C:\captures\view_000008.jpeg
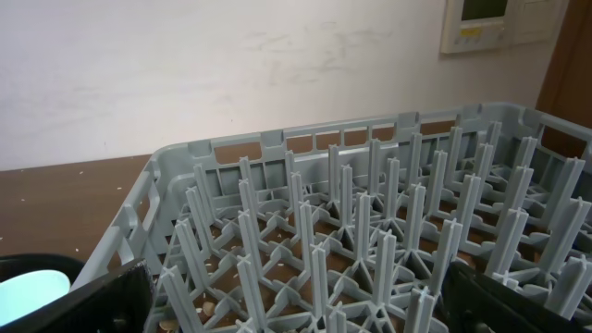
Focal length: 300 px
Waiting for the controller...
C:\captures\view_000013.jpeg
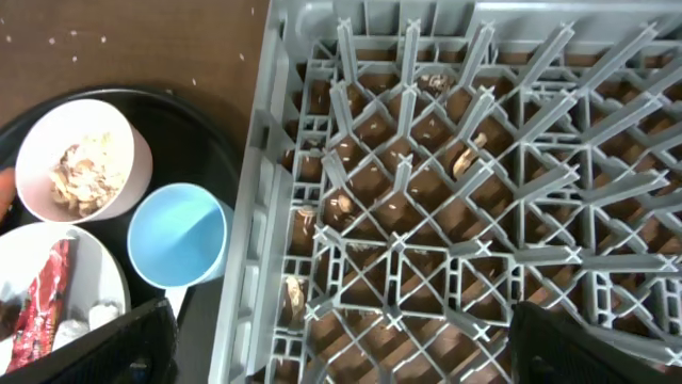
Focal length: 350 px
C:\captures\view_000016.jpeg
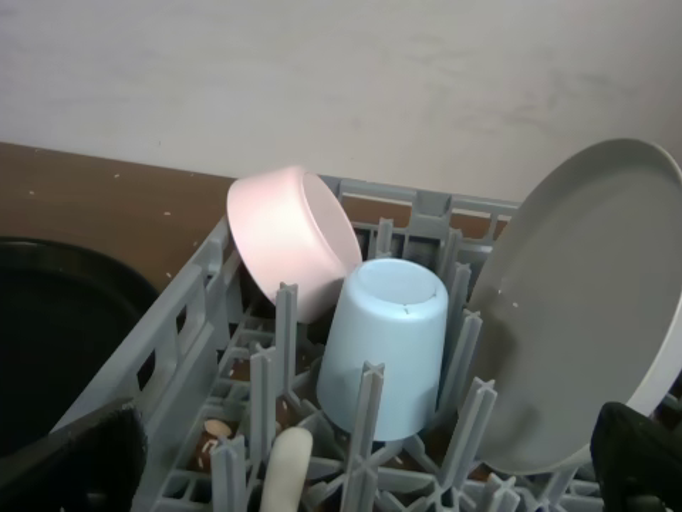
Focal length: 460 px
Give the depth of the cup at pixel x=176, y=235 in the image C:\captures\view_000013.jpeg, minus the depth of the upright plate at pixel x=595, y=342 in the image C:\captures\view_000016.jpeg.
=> 8.4 centimetres.
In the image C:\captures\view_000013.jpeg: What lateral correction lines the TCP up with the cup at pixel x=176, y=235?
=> 14.5 centimetres left.
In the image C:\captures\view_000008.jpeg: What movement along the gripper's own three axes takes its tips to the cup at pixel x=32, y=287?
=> 20.0 centimetres left; 10.8 centimetres down; 9.6 centimetres forward.
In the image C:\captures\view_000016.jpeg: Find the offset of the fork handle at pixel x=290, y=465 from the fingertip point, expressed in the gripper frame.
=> 3.7 centimetres left; 12.2 centimetres down; 9.5 centimetres forward.
